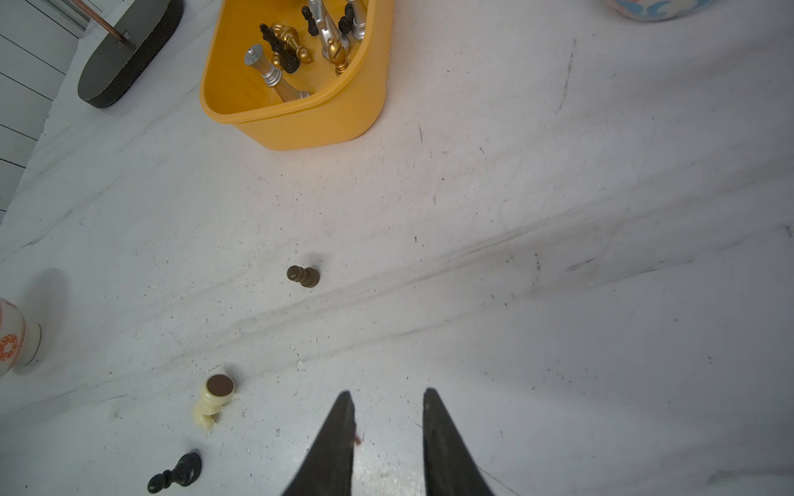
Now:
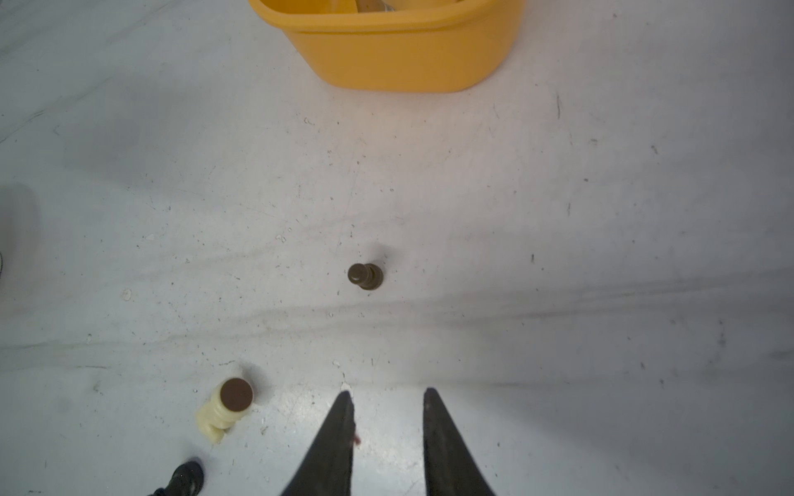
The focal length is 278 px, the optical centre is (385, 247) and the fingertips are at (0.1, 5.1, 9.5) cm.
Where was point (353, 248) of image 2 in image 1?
[298, 260]
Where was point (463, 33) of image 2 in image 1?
[337, 104]
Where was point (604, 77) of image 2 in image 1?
[446, 110]
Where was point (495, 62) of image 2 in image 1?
[375, 114]
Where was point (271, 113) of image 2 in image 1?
[236, 178]
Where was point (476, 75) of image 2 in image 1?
[363, 126]
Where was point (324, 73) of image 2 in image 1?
[266, 144]
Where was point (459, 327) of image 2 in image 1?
[373, 300]
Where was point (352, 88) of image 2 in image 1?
[288, 149]
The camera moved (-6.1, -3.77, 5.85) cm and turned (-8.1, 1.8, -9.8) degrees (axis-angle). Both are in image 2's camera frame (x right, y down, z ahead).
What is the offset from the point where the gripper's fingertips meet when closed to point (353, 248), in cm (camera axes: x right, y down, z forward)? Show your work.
Match in image 1: (298, 260)
Lens distortion: small
Corrected for the turn = (298, 260) rotated by (8.1, -1.8, 9.8) degrees = (290, 205)
Parallax in x = 290 − 353 = -63 px
Pixels from centre = 290 − 385 = -95 px
Depth = (focal length × move right − pixels from centre × move ahead) ÷ parallax = (278 × (-6.1) − (-95) × 5.85) ÷ (-63) = (-1695.8 − (-555.75)) ÷ (-63) = -1140.05 ÷ (-63) = 18.1 cm
Right of the camera = (x − centre x) × depth ÷ focal length = (353 − 385) × 18.1 ÷ 278 = -2.1 cm
Down from the camera = (y − centre y) × depth ÷ focal length = (248 − 247) × 18.1 ÷ 278 = 0.1 cm
Offset = (right, down, depth) − fingertips = (-2.1, 0.1, 18.1) − (0.1, 5.1, 9.5) = (-2.2, -5.0, 8.6) cm
Would the fingertips close on that exact spot? no
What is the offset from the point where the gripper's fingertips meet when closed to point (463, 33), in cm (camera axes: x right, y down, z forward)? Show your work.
Match in image 1: (337, 104)
Lens distortion: small
Corrected for the turn = (337, 104) rotated by (8.1, -1.8, 9.8) degrees = (354, 42)
Parallax in x = 354 − 463 = -109 px
Pixels from centre = 354 − 385 = -31 px
Depth = (focal length × move right − pixels from centre × move ahead) ÷ parallax = (278 × (-6.1) − (-31) × 5.85) ÷ (-109) = (-1695.8 − (-181.35)) ÷ (-109) = -1514.45 ÷ (-109) = 13.9 cm
Right of the camera ≈ 3.9 cm
Down from the camera ≈ -10.0 cm
Offset = (right, down, depth) − fingertips = (3.9, -10.0, 13.9) − (0.1, 5.1, 9.5) = (3.8, -15.1, 4.4) cm
Would the fingertips close on that exact spot? no
